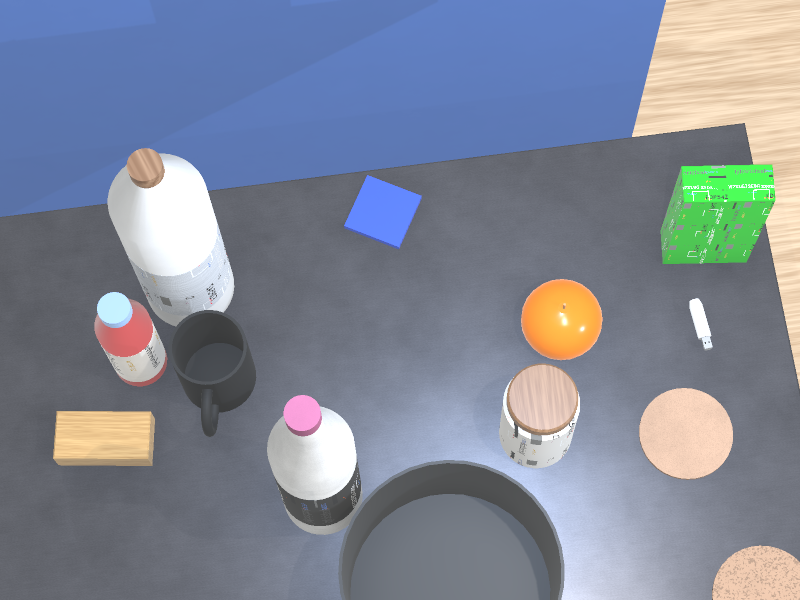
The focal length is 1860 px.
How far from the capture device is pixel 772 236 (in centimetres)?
287.2

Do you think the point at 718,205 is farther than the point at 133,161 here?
Yes

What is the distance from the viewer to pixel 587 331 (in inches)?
69.62

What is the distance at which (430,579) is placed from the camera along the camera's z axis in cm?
175.2

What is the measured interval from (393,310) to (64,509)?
0.37 metres

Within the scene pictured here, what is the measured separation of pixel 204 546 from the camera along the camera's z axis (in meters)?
1.77

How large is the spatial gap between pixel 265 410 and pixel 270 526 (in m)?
0.12

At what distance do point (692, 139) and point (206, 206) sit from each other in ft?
1.78

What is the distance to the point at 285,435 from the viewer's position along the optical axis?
1565 millimetres

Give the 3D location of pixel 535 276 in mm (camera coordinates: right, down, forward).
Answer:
(135, -23, 1851)

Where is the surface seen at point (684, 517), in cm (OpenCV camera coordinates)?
(27.1, 20.7, 177.1)

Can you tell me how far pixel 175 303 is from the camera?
5.797ft

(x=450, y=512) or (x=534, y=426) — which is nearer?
(x=534, y=426)

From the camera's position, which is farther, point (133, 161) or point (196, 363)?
point (196, 363)

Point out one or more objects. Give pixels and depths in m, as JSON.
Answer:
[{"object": "plug", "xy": [700, 323], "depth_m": 1.819}]

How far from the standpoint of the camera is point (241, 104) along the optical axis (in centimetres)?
242.0

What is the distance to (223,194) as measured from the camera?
1885 mm

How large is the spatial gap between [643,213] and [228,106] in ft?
2.43
